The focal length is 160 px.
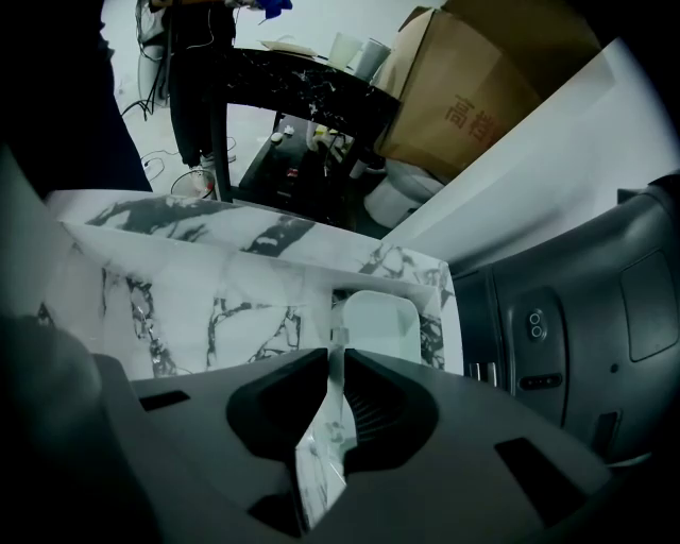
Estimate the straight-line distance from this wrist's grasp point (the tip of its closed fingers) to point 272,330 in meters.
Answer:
0.14

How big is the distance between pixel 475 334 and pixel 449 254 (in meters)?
0.37

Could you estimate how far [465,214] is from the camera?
36.7 cm

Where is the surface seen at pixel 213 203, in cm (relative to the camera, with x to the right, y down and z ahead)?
(-7.2, -3.8, 7.3)

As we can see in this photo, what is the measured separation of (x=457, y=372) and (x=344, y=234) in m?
0.14

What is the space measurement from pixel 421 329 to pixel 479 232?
1.725 ft

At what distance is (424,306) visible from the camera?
0.13m

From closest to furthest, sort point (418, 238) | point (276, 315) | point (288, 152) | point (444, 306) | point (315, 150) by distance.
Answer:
point (444, 306) → point (276, 315) → point (418, 238) → point (288, 152) → point (315, 150)

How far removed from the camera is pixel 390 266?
0.11 m

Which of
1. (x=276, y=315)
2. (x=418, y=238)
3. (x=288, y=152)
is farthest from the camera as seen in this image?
(x=288, y=152)

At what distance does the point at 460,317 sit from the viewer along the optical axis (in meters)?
0.35

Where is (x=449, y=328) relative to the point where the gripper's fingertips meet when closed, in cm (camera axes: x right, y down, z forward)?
(9.9, -0.4, 0.8)

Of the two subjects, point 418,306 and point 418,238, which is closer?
point 418,306

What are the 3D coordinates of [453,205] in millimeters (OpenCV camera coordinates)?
(305, -174, 364)

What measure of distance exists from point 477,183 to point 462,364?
0.42 m

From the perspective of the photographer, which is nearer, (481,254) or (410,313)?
(410,313)

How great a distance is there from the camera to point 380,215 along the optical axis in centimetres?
87.4

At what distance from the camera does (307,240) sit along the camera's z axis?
0.295 ft

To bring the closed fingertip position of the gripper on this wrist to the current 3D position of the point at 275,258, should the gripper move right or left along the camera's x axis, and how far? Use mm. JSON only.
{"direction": "left", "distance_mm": 26}

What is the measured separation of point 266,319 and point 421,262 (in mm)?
210

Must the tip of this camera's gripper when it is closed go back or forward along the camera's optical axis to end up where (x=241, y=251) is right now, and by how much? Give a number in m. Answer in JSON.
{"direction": "back", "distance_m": 0.033}

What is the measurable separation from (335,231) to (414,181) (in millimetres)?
665

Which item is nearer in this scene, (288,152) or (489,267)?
(489,267)

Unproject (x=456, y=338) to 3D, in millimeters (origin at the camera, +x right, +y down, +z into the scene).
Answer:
(99, 58, 113)

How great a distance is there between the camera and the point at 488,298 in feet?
0.98

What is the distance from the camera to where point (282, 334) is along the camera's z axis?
21.8 centimetres

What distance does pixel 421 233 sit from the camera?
47.0 centimetres
